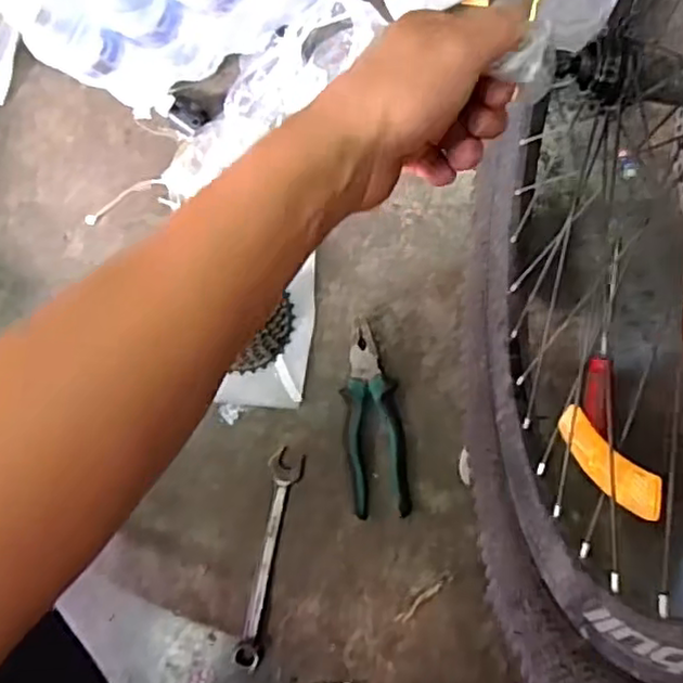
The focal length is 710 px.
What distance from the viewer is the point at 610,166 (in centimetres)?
66.2

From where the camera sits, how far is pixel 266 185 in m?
0.292

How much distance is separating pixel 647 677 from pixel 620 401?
0.428m

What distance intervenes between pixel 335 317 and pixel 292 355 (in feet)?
0.190

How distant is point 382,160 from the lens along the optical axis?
317 mm

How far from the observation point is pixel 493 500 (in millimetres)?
500

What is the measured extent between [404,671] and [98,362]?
561 millimetres

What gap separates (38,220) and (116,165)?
0.352 ft

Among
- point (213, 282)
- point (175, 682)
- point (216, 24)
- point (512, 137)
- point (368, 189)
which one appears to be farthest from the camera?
point (175, 682)

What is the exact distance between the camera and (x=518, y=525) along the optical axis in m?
0.465

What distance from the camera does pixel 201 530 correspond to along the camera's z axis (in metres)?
0.753

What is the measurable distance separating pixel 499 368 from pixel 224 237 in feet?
1.105

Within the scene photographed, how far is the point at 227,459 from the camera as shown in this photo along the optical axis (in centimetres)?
74.9

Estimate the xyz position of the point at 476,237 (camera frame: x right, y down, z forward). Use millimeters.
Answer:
(128, -99, 652)

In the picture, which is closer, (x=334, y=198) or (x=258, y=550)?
(x=334, y=198)

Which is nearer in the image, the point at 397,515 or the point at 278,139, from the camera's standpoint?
the point at 278,139

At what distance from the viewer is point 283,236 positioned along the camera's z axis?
302 millimetres

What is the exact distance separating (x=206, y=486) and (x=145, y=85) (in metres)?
0.415

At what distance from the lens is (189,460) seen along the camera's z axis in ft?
2.474

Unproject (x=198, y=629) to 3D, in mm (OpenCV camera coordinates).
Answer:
(-140, 285, 761)

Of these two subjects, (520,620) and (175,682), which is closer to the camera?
(520,620)

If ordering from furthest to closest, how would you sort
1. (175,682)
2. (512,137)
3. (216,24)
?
(175,682) → (216,24) → (512,137)

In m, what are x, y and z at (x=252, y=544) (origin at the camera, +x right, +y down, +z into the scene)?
(-0.086, 0.199, 0.742)
